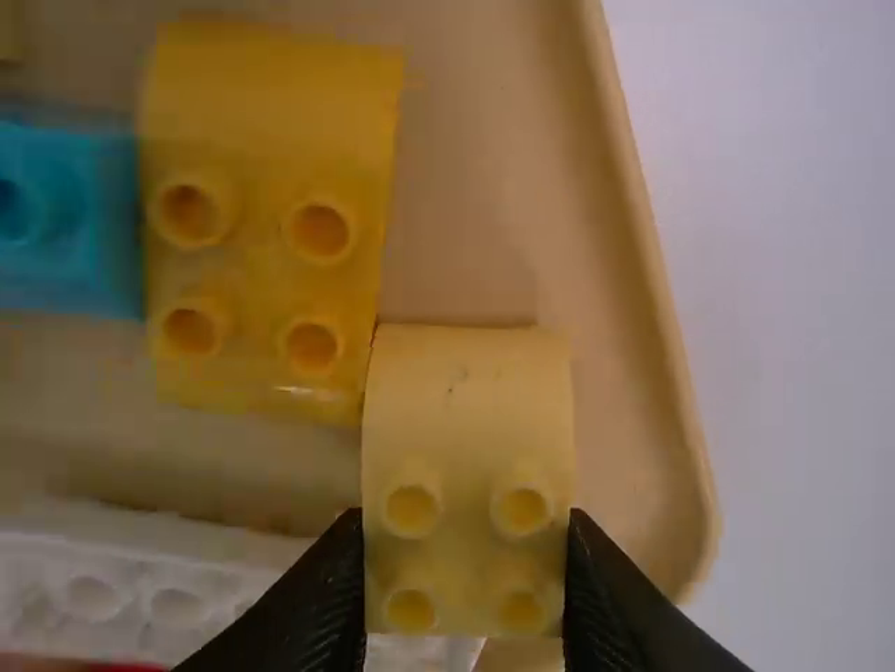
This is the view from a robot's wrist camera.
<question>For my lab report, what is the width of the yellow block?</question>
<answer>approximately 3.2 cm</answer>
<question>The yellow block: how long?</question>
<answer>approximately 4.9 cm</answer>
